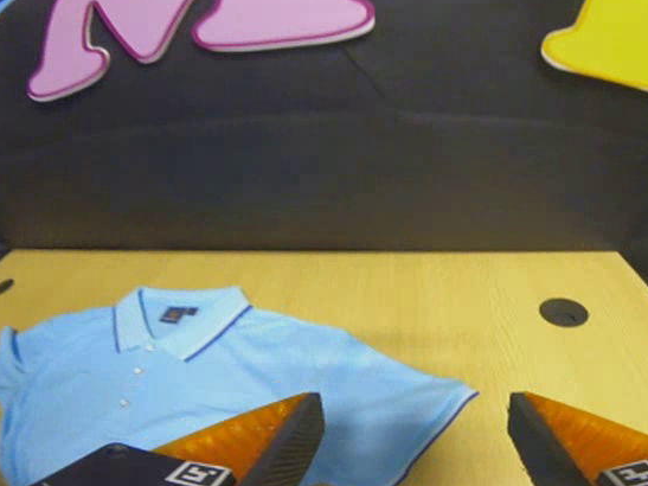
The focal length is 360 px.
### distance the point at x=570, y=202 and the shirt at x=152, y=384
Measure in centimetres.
roughly 53.5 cm

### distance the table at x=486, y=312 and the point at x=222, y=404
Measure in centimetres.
roughly 28.7 cm

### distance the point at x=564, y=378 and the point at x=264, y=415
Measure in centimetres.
roughly 27.0 cm

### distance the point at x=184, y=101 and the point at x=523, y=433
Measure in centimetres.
roughly 42.1 cm

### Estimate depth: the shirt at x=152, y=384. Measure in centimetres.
roughly 30.3 cm

